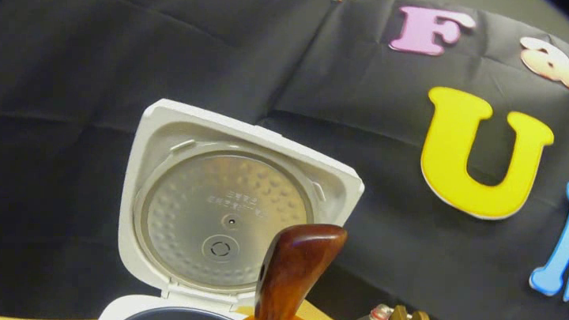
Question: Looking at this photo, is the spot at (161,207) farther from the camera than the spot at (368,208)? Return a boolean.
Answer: false

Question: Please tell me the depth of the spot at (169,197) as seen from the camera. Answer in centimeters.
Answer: 22

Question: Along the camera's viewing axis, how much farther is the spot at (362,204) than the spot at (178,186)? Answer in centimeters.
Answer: 40

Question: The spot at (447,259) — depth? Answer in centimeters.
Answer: 45

